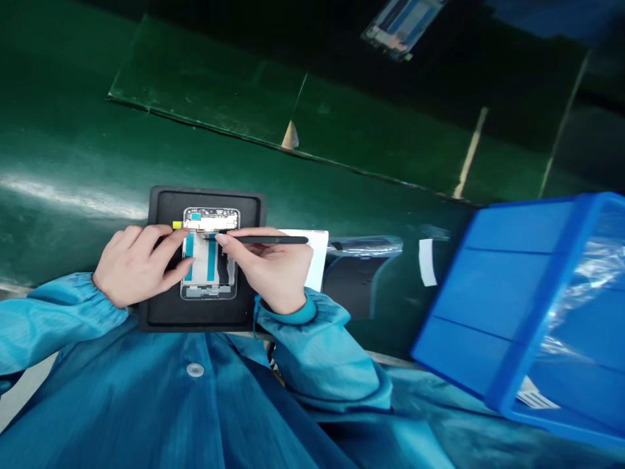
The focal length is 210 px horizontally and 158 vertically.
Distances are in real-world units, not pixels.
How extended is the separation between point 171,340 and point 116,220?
242 millimetres

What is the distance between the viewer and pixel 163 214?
0.22m

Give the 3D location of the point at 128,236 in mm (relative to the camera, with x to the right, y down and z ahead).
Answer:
(-166, 4, 159)

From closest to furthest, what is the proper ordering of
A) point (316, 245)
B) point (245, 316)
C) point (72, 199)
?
point (72, 199) < point (245, 316) < point (316, 245)

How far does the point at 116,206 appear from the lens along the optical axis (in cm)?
18.7

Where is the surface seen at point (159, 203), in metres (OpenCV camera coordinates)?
(-0.165, -0.052, 0.212)

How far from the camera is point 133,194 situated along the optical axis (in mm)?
199

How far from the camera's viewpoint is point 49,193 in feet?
0.43

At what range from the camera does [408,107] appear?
0.45 meters

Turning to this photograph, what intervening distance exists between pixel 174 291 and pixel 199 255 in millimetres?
72

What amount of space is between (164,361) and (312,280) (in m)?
0.25

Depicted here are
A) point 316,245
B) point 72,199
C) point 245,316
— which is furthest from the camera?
point 316,245

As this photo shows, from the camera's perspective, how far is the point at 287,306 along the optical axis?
24.7 centimetres

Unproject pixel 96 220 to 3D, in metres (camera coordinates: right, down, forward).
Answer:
(-0.241, -0.023, 0.172)

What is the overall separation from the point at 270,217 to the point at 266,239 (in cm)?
10.1

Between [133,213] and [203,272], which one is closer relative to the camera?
[133,213]

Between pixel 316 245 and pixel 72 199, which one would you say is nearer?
pixel 72 199

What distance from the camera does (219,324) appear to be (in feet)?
0.87

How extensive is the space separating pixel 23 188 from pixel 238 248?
28.3cm

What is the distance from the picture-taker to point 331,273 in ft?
1.26

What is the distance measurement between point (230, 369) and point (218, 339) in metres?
0.06

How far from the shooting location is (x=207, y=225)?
24.9 cm
